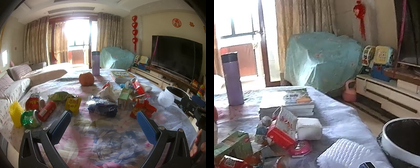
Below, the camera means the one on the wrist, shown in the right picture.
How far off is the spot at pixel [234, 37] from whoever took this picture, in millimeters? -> 3721 mm
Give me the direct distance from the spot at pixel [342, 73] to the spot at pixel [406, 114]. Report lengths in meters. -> 0.903 m
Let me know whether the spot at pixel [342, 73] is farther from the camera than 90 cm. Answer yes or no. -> yes
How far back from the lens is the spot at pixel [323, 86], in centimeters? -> 202.9 cm
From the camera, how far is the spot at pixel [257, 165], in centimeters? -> 26.2 cm
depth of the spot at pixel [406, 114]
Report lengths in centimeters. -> 137.5 cm
